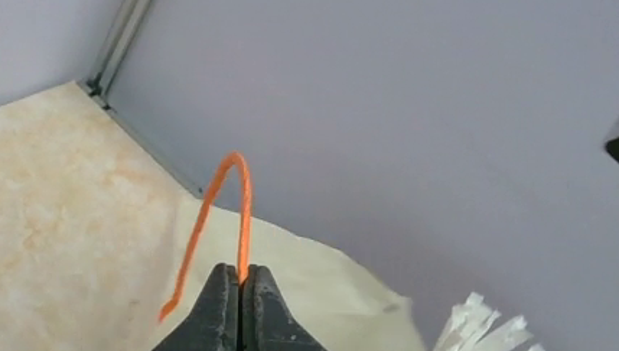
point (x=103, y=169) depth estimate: 30.6 inches
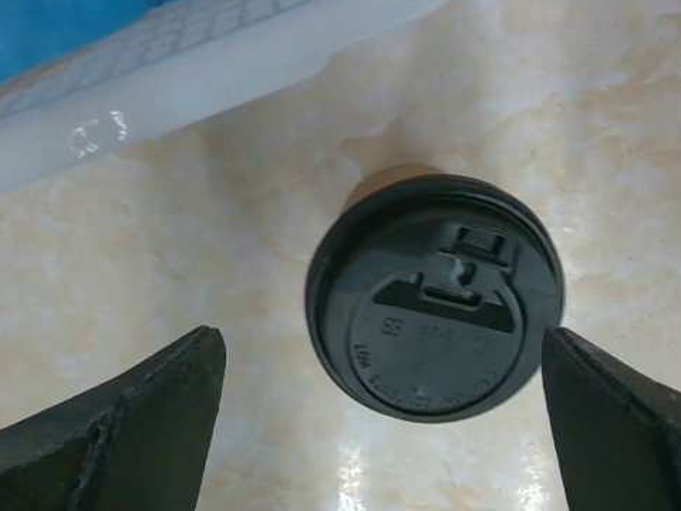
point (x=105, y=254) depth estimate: 11.6 inches
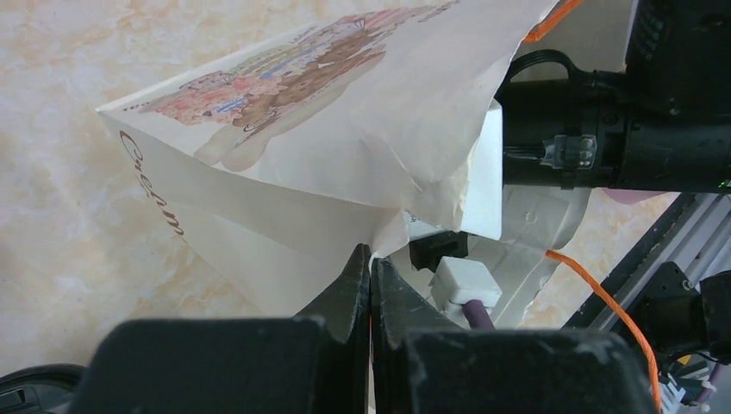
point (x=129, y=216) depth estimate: 12.6 inches
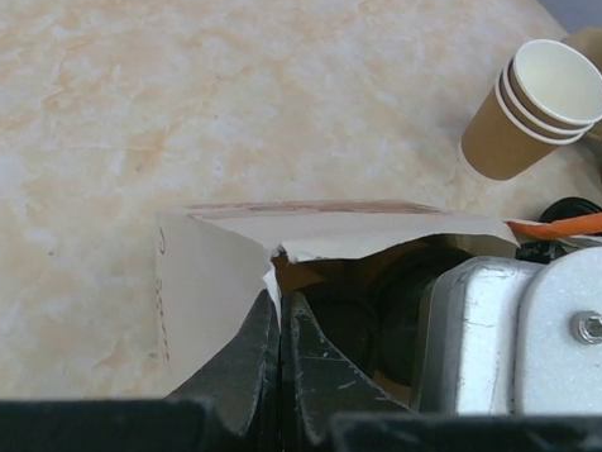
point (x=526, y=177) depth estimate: 22.1 inches
